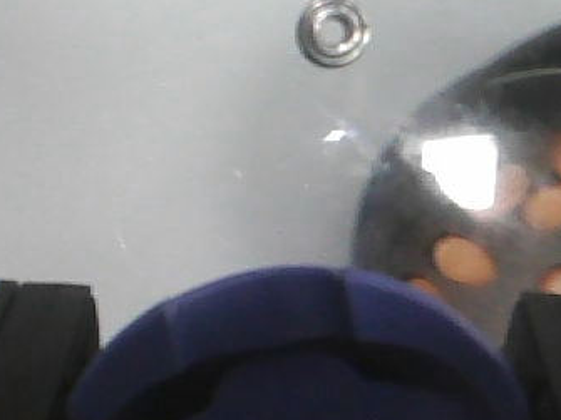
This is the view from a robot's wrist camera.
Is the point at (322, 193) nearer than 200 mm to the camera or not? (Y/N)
N

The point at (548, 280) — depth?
Approximately 324 mm

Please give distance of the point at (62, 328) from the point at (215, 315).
Approximately 20 mm

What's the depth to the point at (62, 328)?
Approximately 102 mm

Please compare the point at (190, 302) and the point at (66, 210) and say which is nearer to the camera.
The point at (190, 302)

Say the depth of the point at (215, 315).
Approximately 95 mm

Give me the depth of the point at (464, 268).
Approximately 320 mm

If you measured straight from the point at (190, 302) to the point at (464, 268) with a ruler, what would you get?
Approximately 240 mm

